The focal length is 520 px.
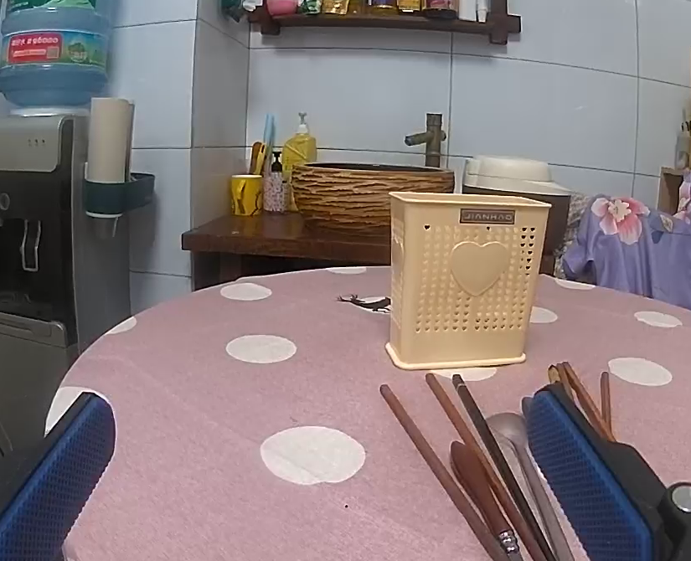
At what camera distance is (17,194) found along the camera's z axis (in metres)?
0.848

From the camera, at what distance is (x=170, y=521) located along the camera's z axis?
0.805 feet

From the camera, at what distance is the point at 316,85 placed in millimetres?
1393

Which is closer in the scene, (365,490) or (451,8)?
(365,490)

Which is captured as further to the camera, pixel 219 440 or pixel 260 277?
pixel 260 277

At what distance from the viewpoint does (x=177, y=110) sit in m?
1.057

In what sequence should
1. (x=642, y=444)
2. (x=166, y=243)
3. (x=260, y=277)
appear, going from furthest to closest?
(x=166, y=243) > (x=260, y=277) > (x=642, y=444)

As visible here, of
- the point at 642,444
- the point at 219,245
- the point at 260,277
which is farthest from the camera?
the point at 219,245

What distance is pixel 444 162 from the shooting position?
55.72 inches

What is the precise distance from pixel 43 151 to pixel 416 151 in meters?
0.980

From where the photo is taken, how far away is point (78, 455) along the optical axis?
0.290 ft

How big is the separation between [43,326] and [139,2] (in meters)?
0.759

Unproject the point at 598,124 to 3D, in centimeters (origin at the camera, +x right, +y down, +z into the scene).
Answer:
(75.3, -44.7, 133.8)

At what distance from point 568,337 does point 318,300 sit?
1.020ft

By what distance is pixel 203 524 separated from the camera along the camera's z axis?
0.247 meters

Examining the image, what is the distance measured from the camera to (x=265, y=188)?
1336 mm

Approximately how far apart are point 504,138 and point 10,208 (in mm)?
1266

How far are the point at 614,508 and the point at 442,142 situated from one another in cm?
134.9

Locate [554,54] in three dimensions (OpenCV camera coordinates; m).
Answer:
(0.613, -0.641, 1.300)

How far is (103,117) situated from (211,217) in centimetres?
42.2

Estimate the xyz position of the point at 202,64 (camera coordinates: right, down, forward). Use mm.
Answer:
(-326, -493, 1070)

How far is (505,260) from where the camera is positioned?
444mm

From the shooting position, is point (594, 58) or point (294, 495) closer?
point (294, 495)
